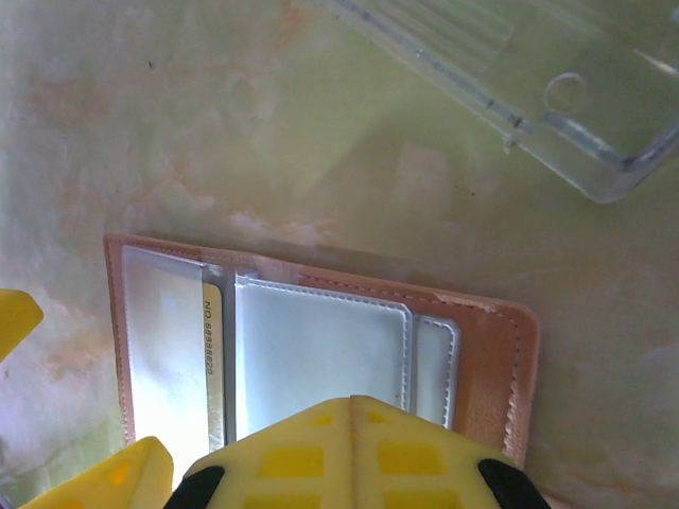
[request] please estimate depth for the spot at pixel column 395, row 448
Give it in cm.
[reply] I'd say 7.1 centimeters.
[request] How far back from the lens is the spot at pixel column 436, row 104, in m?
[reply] 0.090 meters or so.
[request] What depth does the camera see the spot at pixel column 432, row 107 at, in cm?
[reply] Looks like 9.1 centimeters.
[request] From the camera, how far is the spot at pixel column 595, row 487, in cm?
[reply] Somewhere near 8.1 centimeters.
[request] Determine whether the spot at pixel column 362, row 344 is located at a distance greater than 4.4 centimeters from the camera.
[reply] Yes.
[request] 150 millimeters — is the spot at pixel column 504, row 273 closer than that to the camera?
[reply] Yes.
